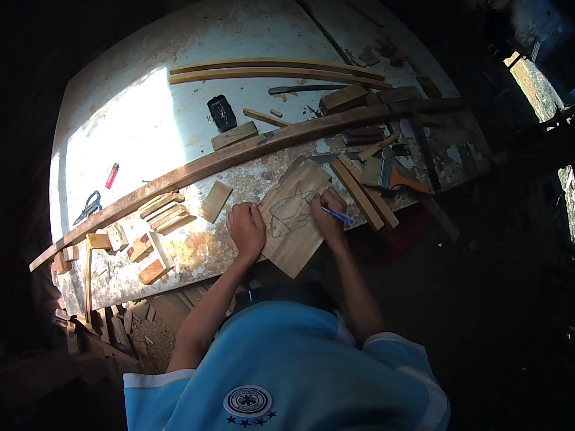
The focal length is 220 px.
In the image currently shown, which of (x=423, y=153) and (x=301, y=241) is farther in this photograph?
(x=423, y=153)

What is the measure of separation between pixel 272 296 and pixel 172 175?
1.00 metres

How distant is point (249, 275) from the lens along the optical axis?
50.20 inches

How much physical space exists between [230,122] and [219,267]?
0.37 m

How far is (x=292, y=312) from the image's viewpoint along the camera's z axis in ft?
1.22

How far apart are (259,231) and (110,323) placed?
1.76m

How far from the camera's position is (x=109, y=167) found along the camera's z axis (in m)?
0.55

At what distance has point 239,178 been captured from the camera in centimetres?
52.4

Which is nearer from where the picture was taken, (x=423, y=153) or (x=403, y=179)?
(x=403, y=179)

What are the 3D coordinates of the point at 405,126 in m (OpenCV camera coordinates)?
(0.347, -0.266, 0.551)

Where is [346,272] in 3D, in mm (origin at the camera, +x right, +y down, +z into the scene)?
(114, 109, 407)

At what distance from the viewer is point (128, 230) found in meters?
0.52

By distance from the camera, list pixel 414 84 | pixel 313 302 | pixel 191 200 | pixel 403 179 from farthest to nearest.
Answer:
1. pixel 313 302
2. pixel 414 84
3. pixel 191 200
4. pixel 403 179

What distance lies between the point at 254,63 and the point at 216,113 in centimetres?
20.7

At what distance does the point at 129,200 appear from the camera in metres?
0.48

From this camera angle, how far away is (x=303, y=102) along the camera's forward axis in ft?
1.83

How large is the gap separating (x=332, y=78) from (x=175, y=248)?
2.168ft

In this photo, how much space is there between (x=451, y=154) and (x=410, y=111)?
0.22 m

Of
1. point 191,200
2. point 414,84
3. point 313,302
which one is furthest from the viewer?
point 313,302

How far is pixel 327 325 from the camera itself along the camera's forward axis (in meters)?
0.37

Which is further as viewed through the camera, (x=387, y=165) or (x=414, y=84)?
(x=414, y=84)

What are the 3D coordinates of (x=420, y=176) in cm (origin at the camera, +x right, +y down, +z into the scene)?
(37.1, -11.1, 53.1)

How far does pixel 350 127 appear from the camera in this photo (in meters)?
0.52
